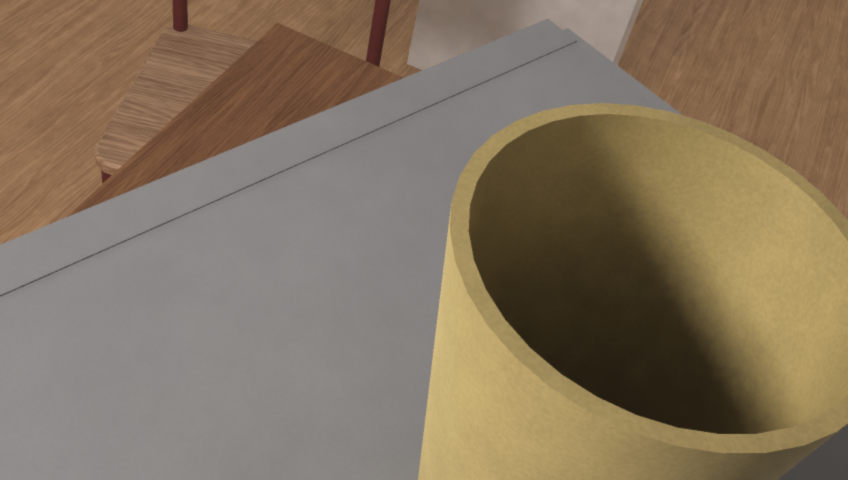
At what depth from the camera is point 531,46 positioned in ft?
1.199

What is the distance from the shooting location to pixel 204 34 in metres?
1.912

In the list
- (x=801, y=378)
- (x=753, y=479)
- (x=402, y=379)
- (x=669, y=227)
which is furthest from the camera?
(x=402, y=379)

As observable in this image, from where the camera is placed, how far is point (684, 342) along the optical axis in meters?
0.205

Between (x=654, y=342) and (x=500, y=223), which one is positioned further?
(x=654, y=342)

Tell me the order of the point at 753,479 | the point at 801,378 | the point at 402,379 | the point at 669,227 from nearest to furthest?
the point at 753,479
the point at 801,378
the point at 669,227
the point at 402,379

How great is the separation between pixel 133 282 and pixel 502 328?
15.1cm

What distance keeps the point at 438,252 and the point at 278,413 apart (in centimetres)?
7.2

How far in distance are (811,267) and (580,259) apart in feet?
0.152

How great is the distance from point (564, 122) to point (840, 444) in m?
0.147

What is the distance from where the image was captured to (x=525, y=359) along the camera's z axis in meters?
0.138

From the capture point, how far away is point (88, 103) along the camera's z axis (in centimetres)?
239.2

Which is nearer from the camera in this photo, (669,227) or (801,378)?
(801,378)

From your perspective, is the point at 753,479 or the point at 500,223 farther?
the point at 500,223

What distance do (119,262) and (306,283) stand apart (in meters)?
0.051

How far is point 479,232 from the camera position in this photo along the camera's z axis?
17.7 centimetres

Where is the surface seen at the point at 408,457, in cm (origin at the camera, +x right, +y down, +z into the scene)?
(-0.4, 5.3, 24.2)

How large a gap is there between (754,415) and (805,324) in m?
0.021

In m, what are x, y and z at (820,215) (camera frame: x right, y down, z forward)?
(0.069, -0.004, 0.172)

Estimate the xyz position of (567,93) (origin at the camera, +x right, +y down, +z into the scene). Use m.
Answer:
(0.051, -0.052, 0.351)

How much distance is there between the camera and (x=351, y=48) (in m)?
2.715

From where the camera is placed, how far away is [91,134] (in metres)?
2.324

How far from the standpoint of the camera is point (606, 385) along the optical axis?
0.735 ft
